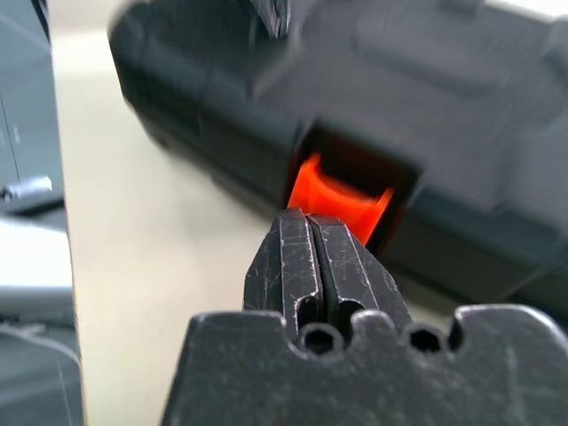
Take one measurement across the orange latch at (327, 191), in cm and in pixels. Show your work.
Real size ≈ 2.7 cm
Edge pixels: (297, 176), (380, 218)
Size in pixels = √((380 - 297)² + (218 - 176)²) = 93 px
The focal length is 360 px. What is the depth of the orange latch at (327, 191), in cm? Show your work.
Depth = focal length × real size / size in pixels = 360 × 2.7 / 93 = 10.5 cm
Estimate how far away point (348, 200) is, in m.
0.10
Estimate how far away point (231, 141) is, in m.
0.12
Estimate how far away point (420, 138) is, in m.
0.11
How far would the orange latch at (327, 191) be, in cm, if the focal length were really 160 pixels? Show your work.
Depth = focal length × real size / size in pixels = 160 × 2.7 / 93 = 4.6 cm
